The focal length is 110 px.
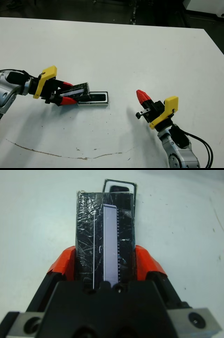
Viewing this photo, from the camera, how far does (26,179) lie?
19.1 centimetres

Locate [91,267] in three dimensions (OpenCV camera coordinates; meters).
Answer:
(-0.014, 0.010, 0.104)

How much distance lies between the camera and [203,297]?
139 millimetres

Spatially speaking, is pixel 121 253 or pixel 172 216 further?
pixel 172 216

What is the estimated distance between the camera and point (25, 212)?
6.52 inches

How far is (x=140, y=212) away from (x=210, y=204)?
14.8cm

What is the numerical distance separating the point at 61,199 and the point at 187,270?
22.4 cm

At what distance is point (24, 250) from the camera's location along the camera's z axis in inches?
5.68

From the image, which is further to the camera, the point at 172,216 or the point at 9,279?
the point at 172,216

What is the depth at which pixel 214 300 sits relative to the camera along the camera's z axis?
0.452ft

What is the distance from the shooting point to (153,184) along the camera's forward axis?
19.6 cm

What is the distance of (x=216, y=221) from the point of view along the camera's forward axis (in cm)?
17.9

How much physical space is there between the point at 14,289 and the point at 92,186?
0.655 ft

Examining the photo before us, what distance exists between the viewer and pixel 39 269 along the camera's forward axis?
0.447 ft

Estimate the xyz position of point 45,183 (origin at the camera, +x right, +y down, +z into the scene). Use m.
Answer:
(-0.108, -0.134, 0.188)

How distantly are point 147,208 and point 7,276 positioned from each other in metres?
0.227

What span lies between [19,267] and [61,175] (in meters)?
0.179

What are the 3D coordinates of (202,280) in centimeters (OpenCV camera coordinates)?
(13.7, 3.2, 14.5)

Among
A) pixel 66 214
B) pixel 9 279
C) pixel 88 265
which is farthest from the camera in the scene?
pixel 66 214

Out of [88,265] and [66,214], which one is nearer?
[88,265]

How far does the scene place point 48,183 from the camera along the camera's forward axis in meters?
0.188

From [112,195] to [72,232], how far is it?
0.248 ft

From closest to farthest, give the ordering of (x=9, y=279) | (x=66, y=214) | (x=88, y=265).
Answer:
(x=88, y=265), (x=9, y=279), (x=66, y=214)
